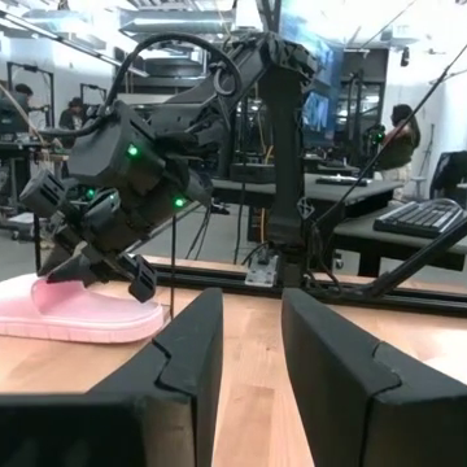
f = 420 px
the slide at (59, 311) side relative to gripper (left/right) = left
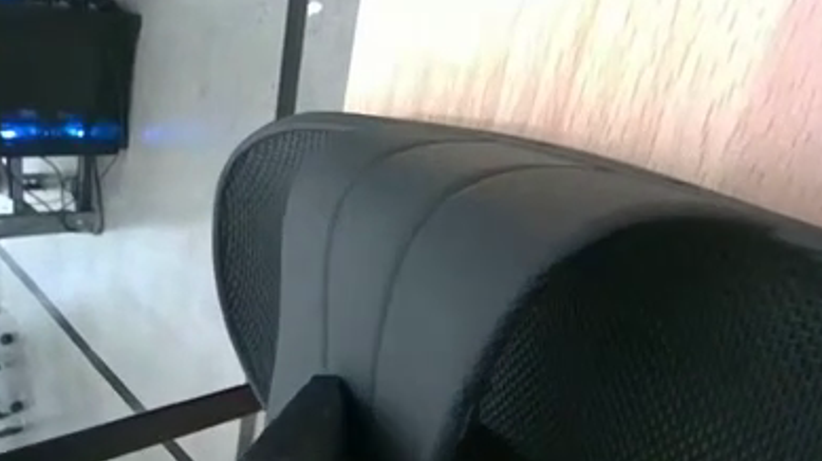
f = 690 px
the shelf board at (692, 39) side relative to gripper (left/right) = right
